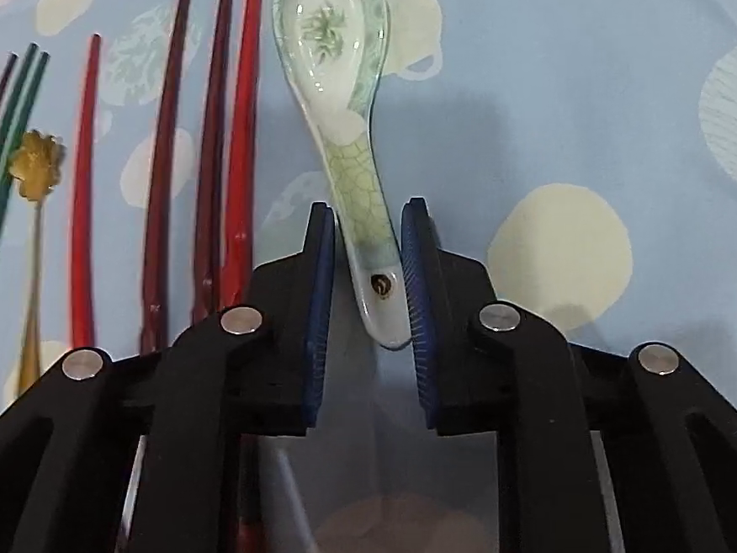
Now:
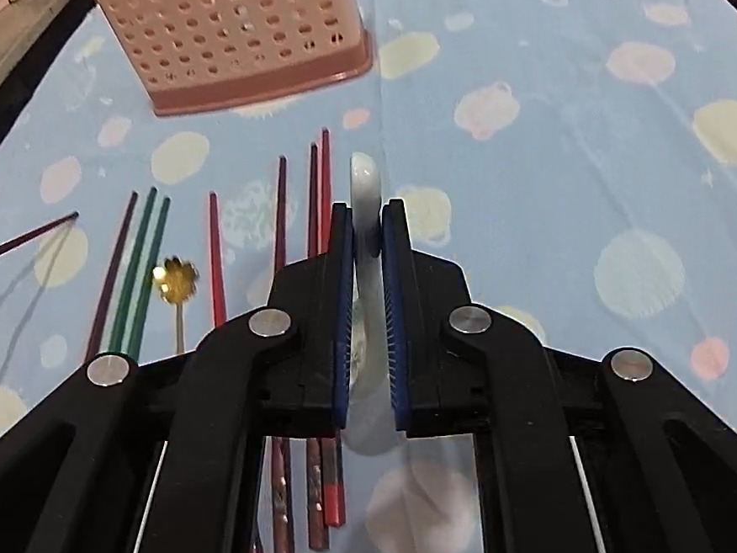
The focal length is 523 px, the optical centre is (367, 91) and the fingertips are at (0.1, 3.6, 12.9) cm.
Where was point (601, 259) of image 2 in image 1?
[707, 97]
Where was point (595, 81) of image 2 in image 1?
out of view
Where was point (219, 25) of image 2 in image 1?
out of view
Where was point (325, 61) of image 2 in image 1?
out of view
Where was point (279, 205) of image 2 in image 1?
[175, 37]
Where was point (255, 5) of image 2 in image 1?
out of view
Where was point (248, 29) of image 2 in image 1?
out of view
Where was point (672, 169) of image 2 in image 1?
out of view
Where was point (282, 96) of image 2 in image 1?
out of view
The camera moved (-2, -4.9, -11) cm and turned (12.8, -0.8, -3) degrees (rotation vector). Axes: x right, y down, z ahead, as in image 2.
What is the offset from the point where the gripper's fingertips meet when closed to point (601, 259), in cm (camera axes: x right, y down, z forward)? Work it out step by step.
In image 1: (707, 97)
Lens distortion: large, but it has little effect on this depth
Without the rotation = (707, 97) rotated by (-12.8, 0.8, 3) degrees = (725, 236)
Parallax in x = 725 - 601 = 124 px
Pixels from centre = 725 - 367 = 358 px
Depth = (focal length * move right - pixels from centre * move ahead) / parallax = (523 * (-2) - 358 * (-11)) / 124 = (-1046 - (-3938)) / 124 = 2892 / 124 = 23.3 cm
Right of the camera ≈ 11.7 cm
Down from the camera ≈ 8.4 cm
From the fingertips = (right, down, depth) - fingertips = (11.7, 8.4, 23.3) - (0.1, 3.6, 12.9) = (11.6, 4.8, 10.4) cm
Is that point where the fingertips would close? no
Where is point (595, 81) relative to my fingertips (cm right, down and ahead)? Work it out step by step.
In image 1: out of view, so can't triangulate
Depth by eye ≈ 31.4 cm
Right of the camera ≈ 14.7 cm
Down from the camera ≈ -0.7 cm
From the fingertips = (right, down, depth) - fingertips = (14.7, -0.7, 31.4) - (0.1, 3.6, 12.9) = (14.6, -4.3, 18.5) cm
Is that point where the fingertips would close? no
